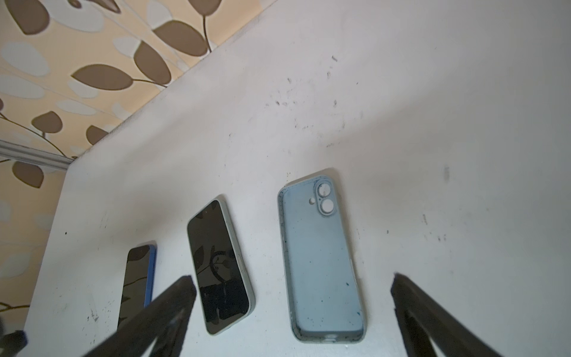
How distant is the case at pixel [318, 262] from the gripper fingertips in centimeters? Something like 12.9 centimeters.
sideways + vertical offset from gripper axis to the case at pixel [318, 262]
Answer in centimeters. Go 2.9 centimeters to the right and 8.7 centimeters down.
